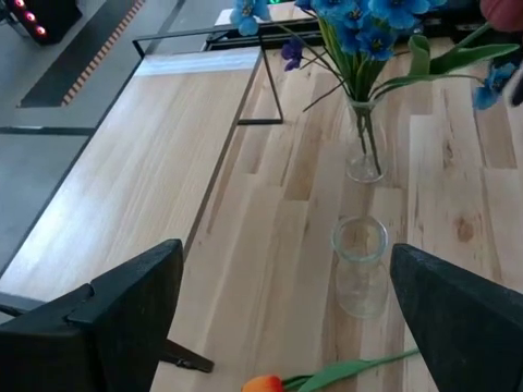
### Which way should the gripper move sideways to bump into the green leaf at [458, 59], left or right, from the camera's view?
right

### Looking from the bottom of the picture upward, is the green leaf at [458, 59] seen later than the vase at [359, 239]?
yes

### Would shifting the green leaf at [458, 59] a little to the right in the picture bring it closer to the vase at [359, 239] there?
no

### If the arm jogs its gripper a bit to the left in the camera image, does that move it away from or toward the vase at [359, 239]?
away from

